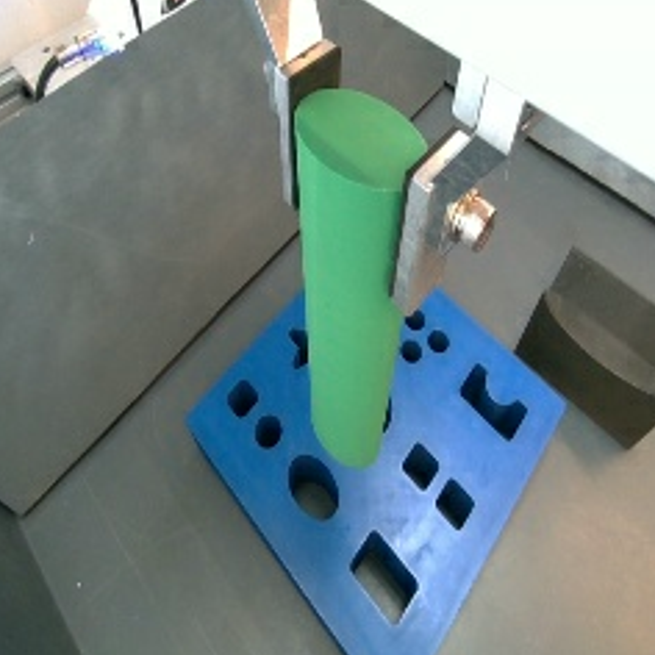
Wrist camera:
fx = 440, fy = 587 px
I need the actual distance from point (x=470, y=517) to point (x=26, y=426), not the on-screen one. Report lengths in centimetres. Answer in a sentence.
It's about 36.9 cm.
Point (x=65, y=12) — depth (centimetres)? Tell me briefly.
Close to 65.4 cm.
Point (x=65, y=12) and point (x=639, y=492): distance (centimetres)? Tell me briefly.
approx 86.7 cm
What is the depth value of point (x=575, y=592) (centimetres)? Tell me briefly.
34.7 cm from the camera.
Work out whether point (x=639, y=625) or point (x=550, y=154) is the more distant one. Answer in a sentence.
The farther one is point (x=550, y=154).
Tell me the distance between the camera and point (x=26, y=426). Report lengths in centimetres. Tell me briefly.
Somewhere near 36.9 cm.
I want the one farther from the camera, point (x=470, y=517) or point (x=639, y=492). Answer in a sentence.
Point (x=639, y=492) is the more distant one.
